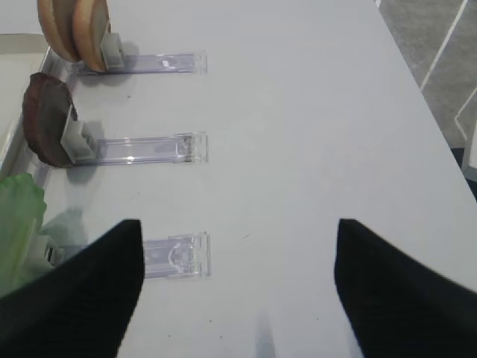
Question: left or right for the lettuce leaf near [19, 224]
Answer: Left, that's it.

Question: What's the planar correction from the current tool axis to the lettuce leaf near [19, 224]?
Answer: Move 150mm left and 60mm down.

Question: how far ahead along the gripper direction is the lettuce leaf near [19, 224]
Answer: Approximately 114mm.

